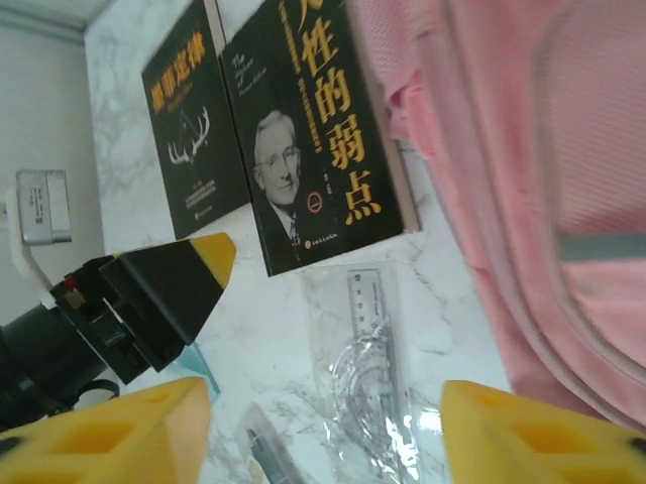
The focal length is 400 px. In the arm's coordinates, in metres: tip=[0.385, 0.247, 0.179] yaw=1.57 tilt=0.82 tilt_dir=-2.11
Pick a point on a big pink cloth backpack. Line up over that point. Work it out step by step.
Big pink cloth backpack: at (606, 122)
Going straight down, the gripper lands at: (499, 311)
Gap right in the image ~ 0.039 m
Gap up in the image ~ 0.073 m
Image right, in the arm's axes = (cos(yaw), sin(yaw)) = (cos(1.57), sin(1.57)) = (0.001, 1.000)
Image up, in the arm's axes = (-sin(yaw), cos(yaw)) = (-1.000, 0.001)
Move = gap right * image right + gap up * image up = 0.039 * (0.001, 1.000) + 0.073 * (-1.000, 0.001) = (-0.073, 0.039) m
Target = tip + move = (0.385, 0.247) + (-0.073, 0.039) = (0.312, 0.286) m
Length of the move = sqrt((-0.073)**2 + 0.039**2) = 0.083 m
Lined up before moving (within 0.02 m)? 0.083 >= 0.02, so no
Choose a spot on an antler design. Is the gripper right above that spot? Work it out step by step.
Antler design: at (203, 125)
Going straight down, the gripper lands at: (499, 311)
Gap right in the image ~ -0.289 m
Gap up in the image ~ 0.130 m
Image right, in the arm's axes = (cos(yaw), sin(yaw)) = (cos(1.57), sin(1.57)) = (0.001, 1.000)
Image up, in the arm's axes = (-sin(yaw), cos(yaw)) = (-1.000, 0.001)
Move = gap right * image right + gap up * image up = -0.289 * (0.001, 1.000) + 0.130 * (-1.000, 0.001) = (-0.130, -0.289) m
Target = tip + move = (0.385, 0.247) + (-0.130, -0.289) = (0.255, -0.042) m
Length of the move = sqrt((-0.130)**2 + (-0.289)**2) = 0.317 m
Lined up (within 0.02 m)? 0.317 >= 0.02, so no
